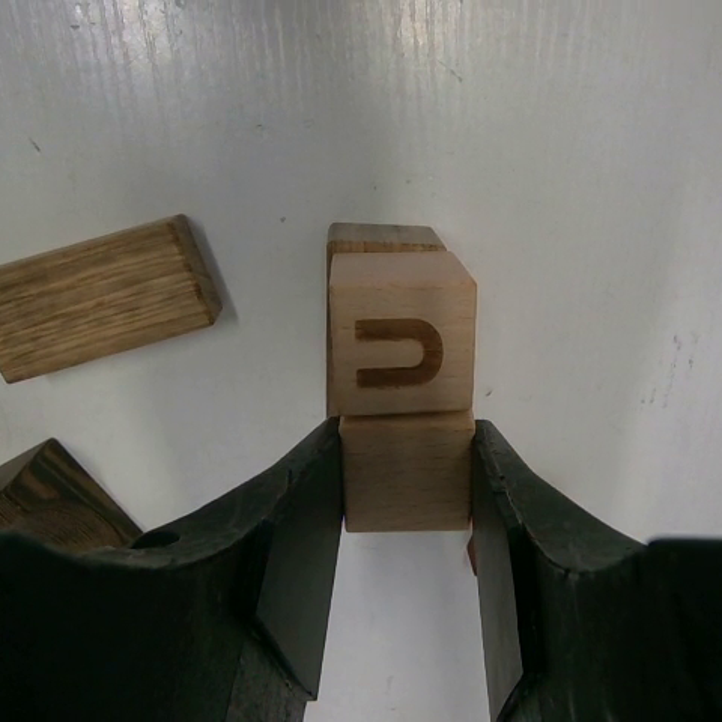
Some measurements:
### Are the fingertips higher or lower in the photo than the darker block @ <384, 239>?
lower

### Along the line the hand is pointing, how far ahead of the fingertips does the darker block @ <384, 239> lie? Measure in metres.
0.039 metres

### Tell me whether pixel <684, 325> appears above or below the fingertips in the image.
above

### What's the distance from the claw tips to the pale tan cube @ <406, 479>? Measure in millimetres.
19 millimetres

